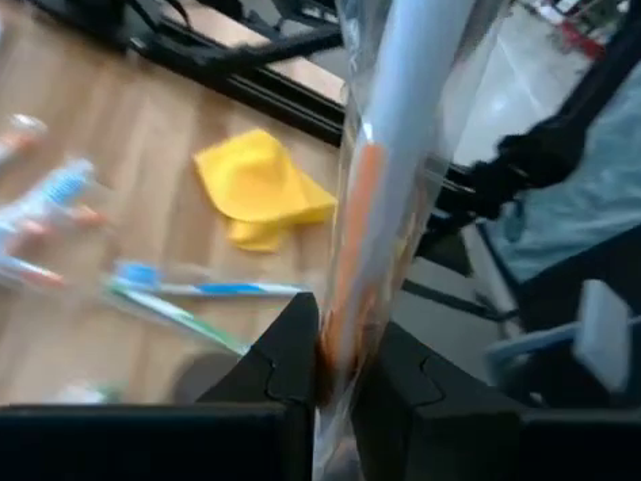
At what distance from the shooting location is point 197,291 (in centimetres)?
36.4

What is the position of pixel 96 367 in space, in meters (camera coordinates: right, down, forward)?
(-0.155, 0.088, 0.289)

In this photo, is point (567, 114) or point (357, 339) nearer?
point (357, 339)

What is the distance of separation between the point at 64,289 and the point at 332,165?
14.52 inches

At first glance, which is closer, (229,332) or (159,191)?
(229,332)

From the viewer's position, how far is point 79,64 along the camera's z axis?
0.428 metres

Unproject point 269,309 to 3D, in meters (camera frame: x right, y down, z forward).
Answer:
(-0.048, 0.063, 0.399)

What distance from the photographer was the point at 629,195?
1.889 meters

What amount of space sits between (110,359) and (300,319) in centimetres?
26.2

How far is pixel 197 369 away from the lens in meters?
0.331

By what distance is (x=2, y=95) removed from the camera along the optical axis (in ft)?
1.175

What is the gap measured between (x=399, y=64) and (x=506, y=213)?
2.434 feet

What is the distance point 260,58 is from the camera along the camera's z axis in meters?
0.501

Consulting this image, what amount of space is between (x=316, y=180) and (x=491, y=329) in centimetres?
186.1

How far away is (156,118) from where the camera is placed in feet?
1.472

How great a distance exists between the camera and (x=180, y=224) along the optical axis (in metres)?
0.395

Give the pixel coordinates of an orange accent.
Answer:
(359,210)

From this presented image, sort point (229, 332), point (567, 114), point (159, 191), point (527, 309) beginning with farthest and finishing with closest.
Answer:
point (527, 309)
point (567, 114)
point (159, 191)
point (229, 332)
